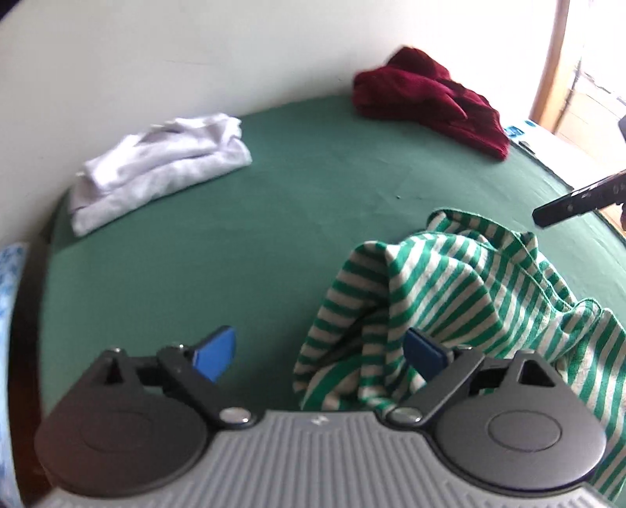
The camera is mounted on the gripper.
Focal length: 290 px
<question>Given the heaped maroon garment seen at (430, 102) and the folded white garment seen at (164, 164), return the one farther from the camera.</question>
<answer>the heaped maroon garment</answer>
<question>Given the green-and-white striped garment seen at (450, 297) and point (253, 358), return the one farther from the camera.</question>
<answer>point (253, 358)</answer>
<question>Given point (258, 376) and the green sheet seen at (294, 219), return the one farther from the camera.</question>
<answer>the green sheet seen at (294, 219)</answer>
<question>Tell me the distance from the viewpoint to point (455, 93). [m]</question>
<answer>0.443 meters</answer>
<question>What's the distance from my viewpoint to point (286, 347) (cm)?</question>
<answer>19.8 centimeters</answer>
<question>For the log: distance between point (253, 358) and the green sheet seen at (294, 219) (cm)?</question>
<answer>14.3 centimeters</answer>
